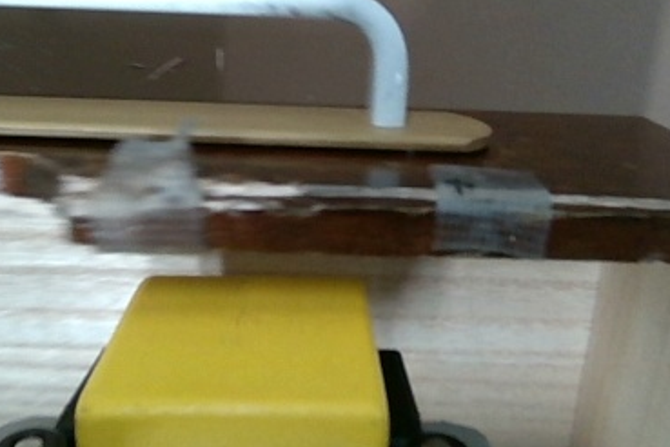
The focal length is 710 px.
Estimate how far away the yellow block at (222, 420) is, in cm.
11.5
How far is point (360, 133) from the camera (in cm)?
15.8
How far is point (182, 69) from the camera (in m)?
0.310
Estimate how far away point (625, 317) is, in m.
0.186
